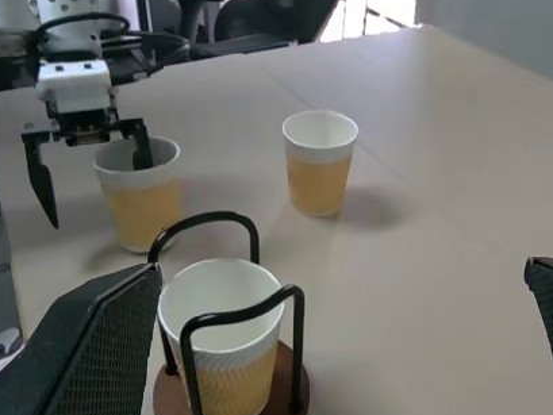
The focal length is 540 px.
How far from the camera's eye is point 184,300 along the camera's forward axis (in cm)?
31.3

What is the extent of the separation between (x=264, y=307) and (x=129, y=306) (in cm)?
17.3

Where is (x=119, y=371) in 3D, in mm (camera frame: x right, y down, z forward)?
(-24, 25, 81)

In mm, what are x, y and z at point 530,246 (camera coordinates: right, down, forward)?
(232, 36, 478)

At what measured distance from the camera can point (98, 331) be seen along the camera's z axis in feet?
0.243

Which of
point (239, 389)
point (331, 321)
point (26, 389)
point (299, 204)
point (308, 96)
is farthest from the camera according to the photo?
point (308, 96)

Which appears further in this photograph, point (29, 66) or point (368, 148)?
point (368, 148)

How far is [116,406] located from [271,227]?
1.394ft

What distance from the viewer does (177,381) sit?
35.5 cm

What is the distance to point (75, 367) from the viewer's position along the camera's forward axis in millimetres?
67

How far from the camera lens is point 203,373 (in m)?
0.286

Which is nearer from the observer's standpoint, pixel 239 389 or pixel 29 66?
pixel 239 389

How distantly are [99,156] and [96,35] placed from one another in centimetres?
9.7

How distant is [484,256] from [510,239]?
0.038 metres

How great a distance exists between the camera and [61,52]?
0.409 m

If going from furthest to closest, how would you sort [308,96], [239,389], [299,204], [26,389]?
1. [308,96]
2. [299,204]
3. [239,389]
4. [26,389]

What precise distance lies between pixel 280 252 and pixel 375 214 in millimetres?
109

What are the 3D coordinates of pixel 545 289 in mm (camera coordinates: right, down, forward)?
(50, 15, 97)

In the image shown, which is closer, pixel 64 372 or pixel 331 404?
pixel 64 372

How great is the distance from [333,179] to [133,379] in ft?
1.397

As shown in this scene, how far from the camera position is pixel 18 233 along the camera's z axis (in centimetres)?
49.4

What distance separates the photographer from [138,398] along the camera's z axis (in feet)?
0.291

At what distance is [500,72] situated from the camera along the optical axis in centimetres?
81.8
